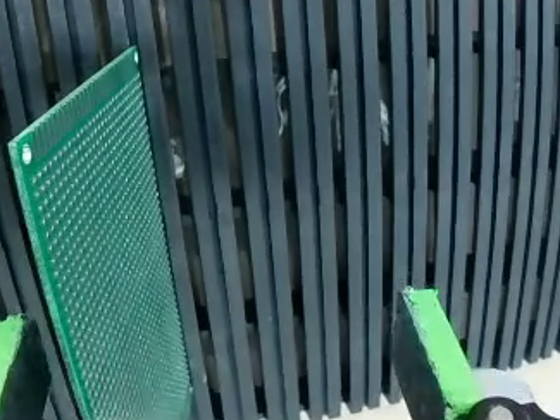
As the crow flies, the upright BCB at [102, 279] to the slotted rack at [421, 126] is 4 inches.
The distance from pixel [143, 162] to pixel [521, 6] is 5 inches.
The Euclidean distance from pixel [116, 33] to pixel [61, 396] measures 5 inches.
The distance from the camera to the slotted rack at [421, 126] is 7 inches.
The distance between the lens and the upright BCB at [102, 279] is 5 inches.
The z-distance from the camera to pixel [431, 45] is 7 inches.
In camera coordinates, pixel [410, 38] has a depth of 7 inches.
Measured from the camera, the farther of pixel [61, 396] and pixel [116, 33] is pixel [61, 396].
